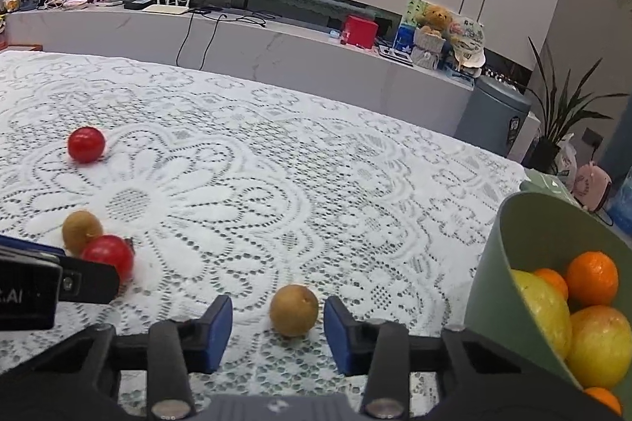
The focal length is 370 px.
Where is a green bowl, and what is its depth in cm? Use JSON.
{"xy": [494, 280], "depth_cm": 14.5}
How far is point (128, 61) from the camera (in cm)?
48.7
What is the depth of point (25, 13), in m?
1.372
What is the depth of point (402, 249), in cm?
26.0
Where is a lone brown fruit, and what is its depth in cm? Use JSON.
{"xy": [294, 310], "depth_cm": 17.4}
